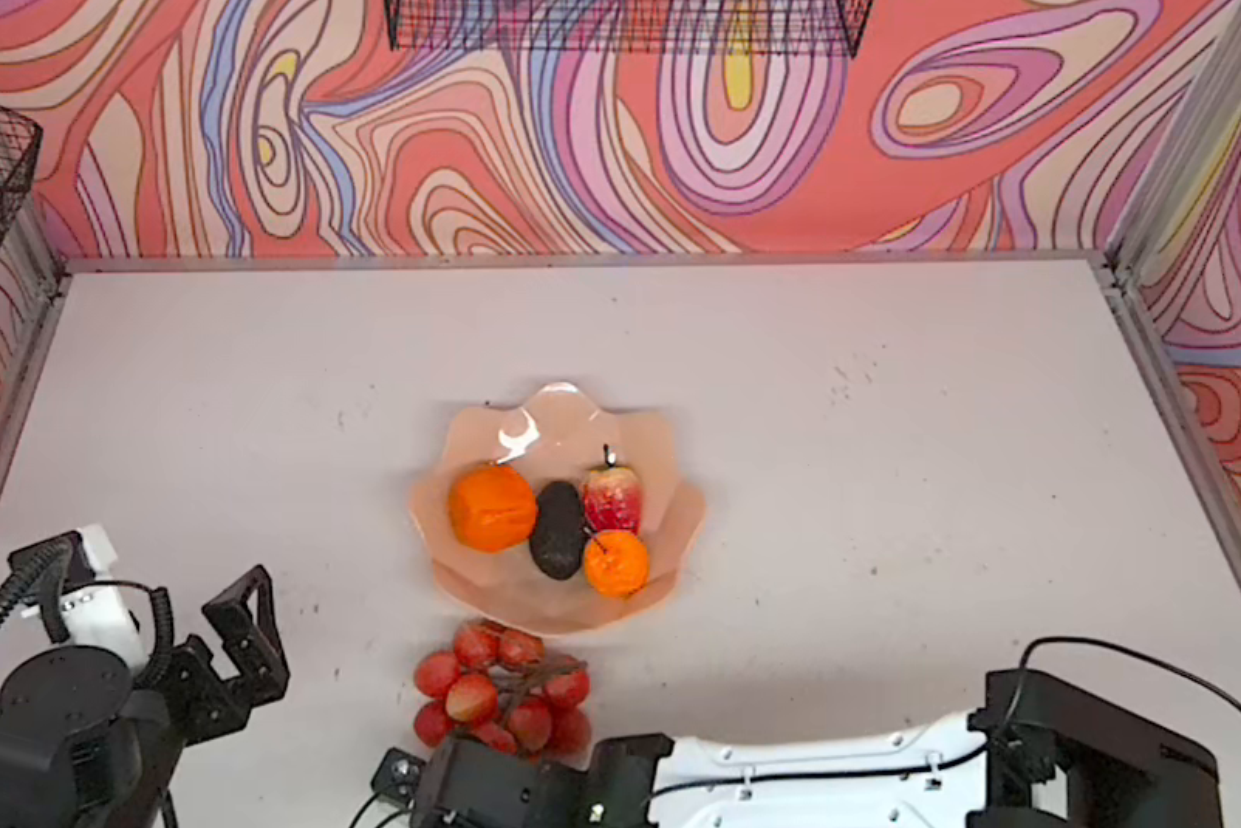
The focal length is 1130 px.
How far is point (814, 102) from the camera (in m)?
1.14
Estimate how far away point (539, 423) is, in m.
1.05
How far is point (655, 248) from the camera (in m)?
1.28
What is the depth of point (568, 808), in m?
0.64
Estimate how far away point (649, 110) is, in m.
1.15
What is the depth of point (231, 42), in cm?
107.5
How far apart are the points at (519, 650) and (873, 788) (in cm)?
41.7
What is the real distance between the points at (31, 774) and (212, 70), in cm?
78.2
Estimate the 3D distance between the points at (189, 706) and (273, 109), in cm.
68.4
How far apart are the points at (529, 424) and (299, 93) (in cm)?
40.4
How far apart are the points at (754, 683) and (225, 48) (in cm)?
75.3
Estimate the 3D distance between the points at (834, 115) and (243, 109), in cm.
59.8
